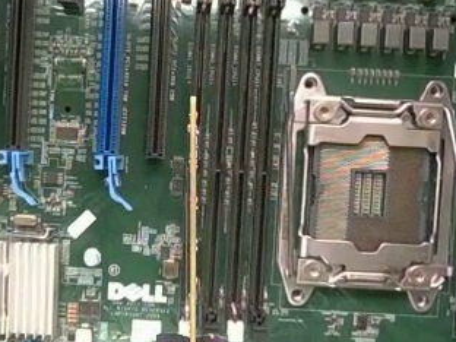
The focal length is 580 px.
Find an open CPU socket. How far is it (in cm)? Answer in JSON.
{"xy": [366, 183], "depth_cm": 25.4}
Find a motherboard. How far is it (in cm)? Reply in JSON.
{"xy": [65, 38], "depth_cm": 25.6}
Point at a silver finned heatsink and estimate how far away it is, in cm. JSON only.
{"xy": [6, 288], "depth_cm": 25.3}
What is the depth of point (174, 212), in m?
0.258
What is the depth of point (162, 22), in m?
0.251
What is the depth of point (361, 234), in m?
0.254
